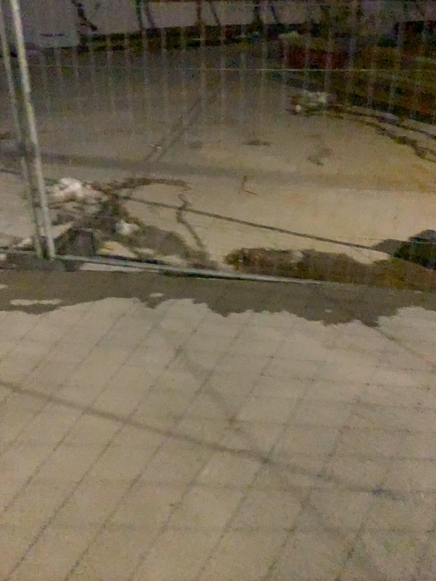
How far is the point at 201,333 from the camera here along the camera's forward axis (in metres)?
2.80

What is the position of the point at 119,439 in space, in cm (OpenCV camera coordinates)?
(-37, 56, 212)

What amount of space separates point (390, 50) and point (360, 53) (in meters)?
0.14

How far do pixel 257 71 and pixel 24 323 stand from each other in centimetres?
181

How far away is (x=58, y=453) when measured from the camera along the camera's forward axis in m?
2.07

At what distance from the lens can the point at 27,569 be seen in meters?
1.63

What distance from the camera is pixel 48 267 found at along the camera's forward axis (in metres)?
3.72

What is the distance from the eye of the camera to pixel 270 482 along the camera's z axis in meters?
1.89

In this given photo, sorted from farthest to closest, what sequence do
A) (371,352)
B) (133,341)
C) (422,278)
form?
(422,278) → (133,341) → (371,352)

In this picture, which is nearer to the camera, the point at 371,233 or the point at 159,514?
the point at 159,514

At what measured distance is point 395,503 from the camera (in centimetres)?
179

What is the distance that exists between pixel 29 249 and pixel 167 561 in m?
2.91

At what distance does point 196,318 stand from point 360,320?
0.84 meters

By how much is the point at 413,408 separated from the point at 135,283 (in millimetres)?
1809

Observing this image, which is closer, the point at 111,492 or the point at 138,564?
the point at 138,564

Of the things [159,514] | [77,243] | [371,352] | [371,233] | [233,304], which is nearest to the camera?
[159,514]

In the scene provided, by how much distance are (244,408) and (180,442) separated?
1.02 feet

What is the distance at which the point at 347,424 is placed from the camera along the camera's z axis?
84.4 inches

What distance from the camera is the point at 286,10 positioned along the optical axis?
2.71 m

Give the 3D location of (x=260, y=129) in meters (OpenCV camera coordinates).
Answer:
(0.23, -0.88, 3.08)

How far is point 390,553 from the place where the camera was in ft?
5.31

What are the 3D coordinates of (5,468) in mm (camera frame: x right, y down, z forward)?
(-759, 639, 2022)

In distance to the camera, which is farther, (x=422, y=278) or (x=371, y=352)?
(x=422, y=278)
